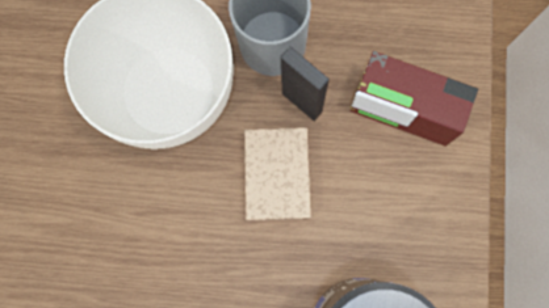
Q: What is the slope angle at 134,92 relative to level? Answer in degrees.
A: 0
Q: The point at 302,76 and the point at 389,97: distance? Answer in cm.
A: 7
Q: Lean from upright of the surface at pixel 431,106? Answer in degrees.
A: 90
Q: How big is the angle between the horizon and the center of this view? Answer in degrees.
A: 77
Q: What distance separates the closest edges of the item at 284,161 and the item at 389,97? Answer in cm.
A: 4
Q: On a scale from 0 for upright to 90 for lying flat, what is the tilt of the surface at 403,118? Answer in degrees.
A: 1
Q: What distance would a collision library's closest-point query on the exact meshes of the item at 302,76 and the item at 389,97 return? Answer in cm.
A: 2
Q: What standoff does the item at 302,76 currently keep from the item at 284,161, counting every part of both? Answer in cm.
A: 1
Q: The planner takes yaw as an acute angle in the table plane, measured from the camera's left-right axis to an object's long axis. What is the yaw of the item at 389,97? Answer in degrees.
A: 21
